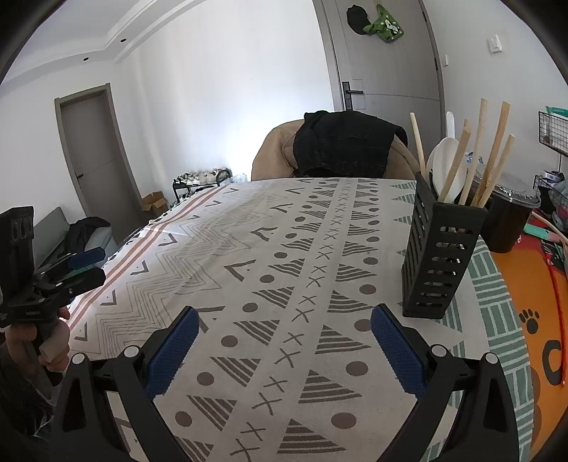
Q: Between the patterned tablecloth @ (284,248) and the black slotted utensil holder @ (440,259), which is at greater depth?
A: the patterned tablecloth
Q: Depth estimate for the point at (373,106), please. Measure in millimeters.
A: approximately 1281 millimeters
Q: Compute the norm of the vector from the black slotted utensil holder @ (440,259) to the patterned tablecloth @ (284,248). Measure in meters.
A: approximately 0.210 meters
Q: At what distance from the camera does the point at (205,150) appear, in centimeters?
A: approximately 191.7 centimeters
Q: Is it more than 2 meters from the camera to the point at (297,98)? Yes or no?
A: no
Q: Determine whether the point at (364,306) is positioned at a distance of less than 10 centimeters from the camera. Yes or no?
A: no
